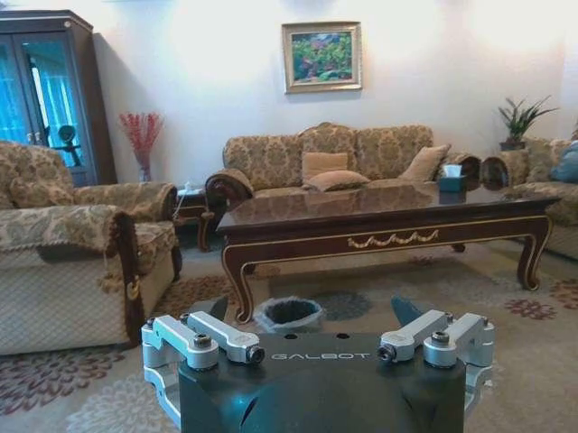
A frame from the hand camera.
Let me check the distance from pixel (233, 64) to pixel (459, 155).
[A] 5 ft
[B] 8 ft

B

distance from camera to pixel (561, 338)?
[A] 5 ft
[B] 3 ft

A

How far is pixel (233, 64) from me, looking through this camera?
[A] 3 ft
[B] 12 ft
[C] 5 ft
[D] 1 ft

B

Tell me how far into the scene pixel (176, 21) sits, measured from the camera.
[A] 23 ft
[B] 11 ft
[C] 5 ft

B

